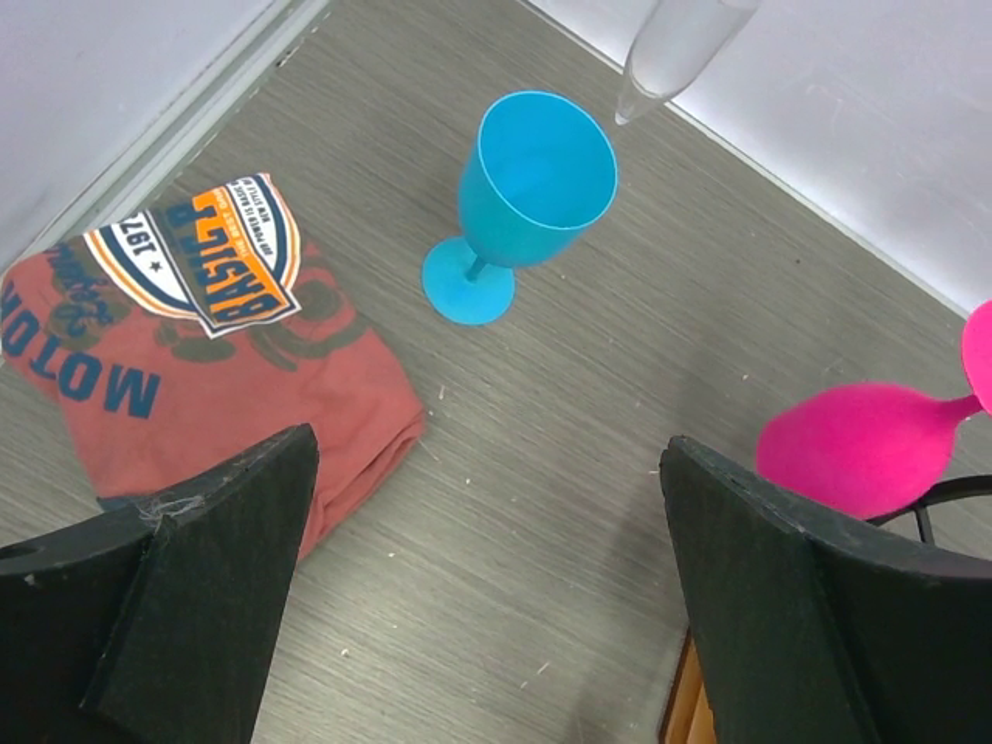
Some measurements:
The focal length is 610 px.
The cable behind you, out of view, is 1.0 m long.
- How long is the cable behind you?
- 1.0 m
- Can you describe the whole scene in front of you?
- You are looking down at a grey, wood-grained surface bordered by pale walls, with your dark gripper fingers at the lower edges. A blue goblet stands near the top middle, and a folded red cloth with printed lettering lies on the left. A bright pink goblet-like item rests upside down or on its side at the right, near a black curved frame, and a clear, pointed object pokes in at the top.
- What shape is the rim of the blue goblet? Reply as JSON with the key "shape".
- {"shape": "round"}
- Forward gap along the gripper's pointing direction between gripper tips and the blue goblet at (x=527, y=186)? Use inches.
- about 10.6 inches
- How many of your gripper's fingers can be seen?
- Two of your gripper's fingers can be seen.
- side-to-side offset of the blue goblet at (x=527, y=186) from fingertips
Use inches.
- right: 0.9 inches
